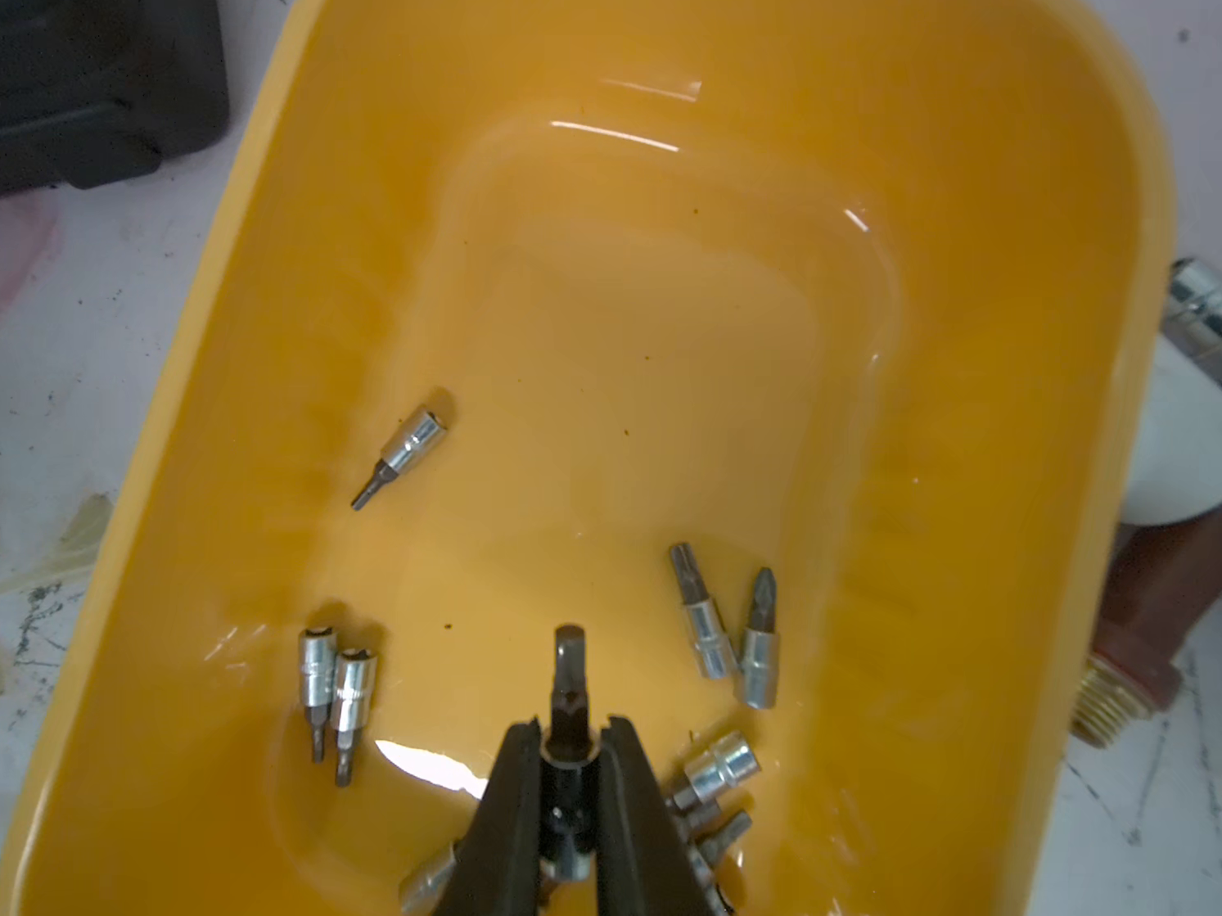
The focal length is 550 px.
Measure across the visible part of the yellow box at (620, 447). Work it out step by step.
Actual size ~ 17.0 cm
Edges: (139, 447), (1127, 447)
Apparent size = 1127 - 139 = 988 px
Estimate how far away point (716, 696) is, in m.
0.15
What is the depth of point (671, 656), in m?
0.15
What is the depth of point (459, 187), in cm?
16.3
